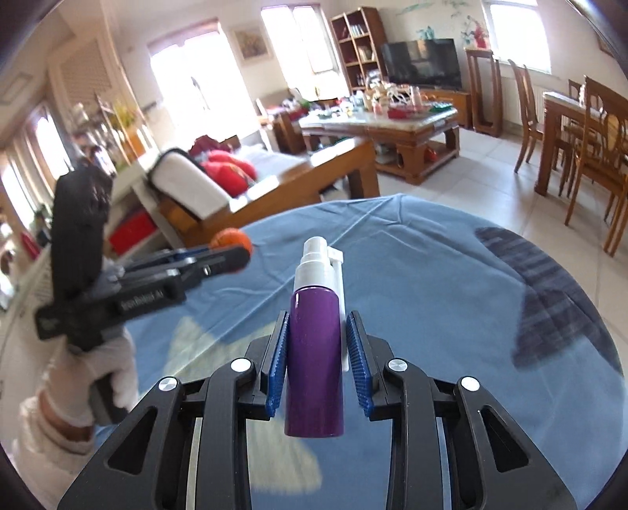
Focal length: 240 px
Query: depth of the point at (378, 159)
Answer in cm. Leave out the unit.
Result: 179.2
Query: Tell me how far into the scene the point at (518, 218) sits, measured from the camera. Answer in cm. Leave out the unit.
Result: 108.4
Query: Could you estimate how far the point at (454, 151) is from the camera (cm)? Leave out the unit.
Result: 166.3
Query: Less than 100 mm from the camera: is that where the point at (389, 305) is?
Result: no
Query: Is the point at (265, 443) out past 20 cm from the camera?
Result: no
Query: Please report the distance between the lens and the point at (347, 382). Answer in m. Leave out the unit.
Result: 0.149
